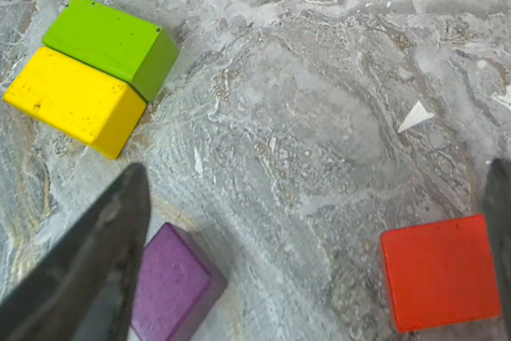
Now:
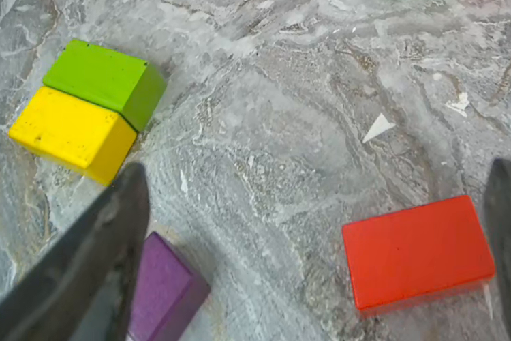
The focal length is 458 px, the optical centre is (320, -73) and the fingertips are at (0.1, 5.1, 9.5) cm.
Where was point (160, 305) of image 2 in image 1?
[175, 308]
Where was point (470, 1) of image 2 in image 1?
out of view
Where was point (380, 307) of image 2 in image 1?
[421, 329]
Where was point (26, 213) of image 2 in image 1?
[24, 182]
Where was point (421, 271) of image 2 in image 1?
[469, 292]
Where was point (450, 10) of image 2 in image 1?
out of view
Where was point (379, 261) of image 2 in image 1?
[422, 277]
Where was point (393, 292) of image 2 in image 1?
[437, 314]
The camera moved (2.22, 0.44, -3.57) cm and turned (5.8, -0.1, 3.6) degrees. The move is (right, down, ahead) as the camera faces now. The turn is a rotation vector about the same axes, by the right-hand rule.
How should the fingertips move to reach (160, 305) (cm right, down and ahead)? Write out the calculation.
In image 1: (175, 308)
Lens distortion: small
With the camera's turn undone = (175, 308) rotated by (-5.8, 0.1, -3.6) degrees = (190, 403)
Disparity in y = 403 − 305 = 98 px
Pixels from centre = 403 − (-73) = 476 px
Depth = (focal length × move down − pixels from centre × move ahead) / disparity = (458 × 0.44 − 476 × (-3.57)) / 98 = (201.52 − (-1699.32)) / 98 = 1900.84 / 98 = 19.4 cm
Right of the camera ≈ -6.8 cm
Down from the camera ≈ 15.0 cm
From the fingertips = (right, down, depth) − fingertips = (-6.8, 15.0, 19.4) − (0.1, 5.1, 9.5) = (-6.9, 9.9, 9.9) cm
If I closed now, would that point be between the fingertips? no
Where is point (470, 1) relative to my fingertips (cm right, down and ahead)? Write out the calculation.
In image 1: out of view, so can't triangulate
Depth ≈ 30.7 cm
Right of the camera ≈ 10.1 cm
Down from the camera ≈ 4.6 cm
From the fingertips = (right, down, depth) − fingertips = (10.1, 4.6, 30.7) − (0.1, 5.1, 9.5) = (10.0, -0.5, 21.2) cm
If I closed now, would that point be between the fingertips? no
